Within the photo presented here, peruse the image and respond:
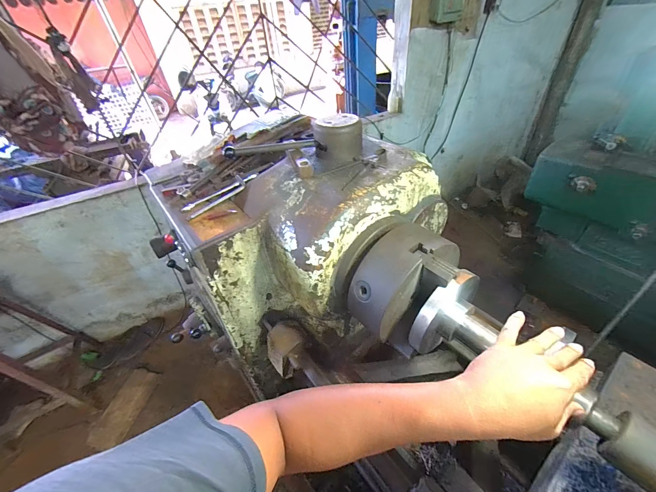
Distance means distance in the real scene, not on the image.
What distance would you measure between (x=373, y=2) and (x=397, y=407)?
231.2 centimetres

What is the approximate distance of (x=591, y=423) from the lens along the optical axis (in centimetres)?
35.4

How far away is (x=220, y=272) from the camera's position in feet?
1.93

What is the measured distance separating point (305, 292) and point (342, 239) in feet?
0.44

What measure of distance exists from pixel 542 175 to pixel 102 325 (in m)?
2.75

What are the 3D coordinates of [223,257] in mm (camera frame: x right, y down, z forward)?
(-212, 23, 572)

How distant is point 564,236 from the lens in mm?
1518

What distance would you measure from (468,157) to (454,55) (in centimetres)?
91.4

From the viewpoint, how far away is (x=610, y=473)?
419 mm

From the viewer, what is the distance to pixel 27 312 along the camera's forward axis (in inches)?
58.21

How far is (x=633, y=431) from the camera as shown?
1.077 ft

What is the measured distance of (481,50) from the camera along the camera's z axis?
1.93 metres

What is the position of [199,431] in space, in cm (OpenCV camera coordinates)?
(-11.4, 16.5, 25.0)

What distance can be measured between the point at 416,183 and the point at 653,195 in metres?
1.30

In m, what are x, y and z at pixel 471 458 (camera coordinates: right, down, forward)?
(0.301, 0.446, 0.592)

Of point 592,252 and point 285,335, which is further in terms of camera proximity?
point 592,252

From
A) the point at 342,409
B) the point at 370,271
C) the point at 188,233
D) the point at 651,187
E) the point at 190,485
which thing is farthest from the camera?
the point at 651,187

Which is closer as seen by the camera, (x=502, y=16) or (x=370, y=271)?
(x=370, y=271)

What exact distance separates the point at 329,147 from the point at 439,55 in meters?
1.72

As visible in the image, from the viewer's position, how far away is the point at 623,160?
1273 mm

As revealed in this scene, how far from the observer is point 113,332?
6.041 ft

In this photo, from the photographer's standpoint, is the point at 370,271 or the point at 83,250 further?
the point at 83,250

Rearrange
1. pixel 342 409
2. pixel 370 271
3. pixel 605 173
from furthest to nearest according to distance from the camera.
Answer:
pixel 605 173 → pixel 370 271 → pixel 342 409
